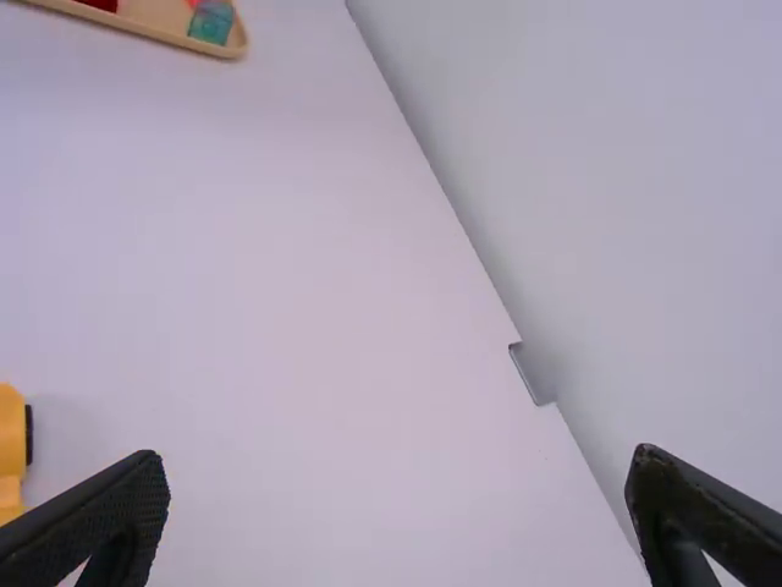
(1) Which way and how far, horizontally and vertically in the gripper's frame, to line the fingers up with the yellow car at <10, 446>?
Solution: left: 153 mm; down: 62 mm
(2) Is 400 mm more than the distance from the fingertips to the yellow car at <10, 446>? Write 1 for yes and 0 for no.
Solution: 1
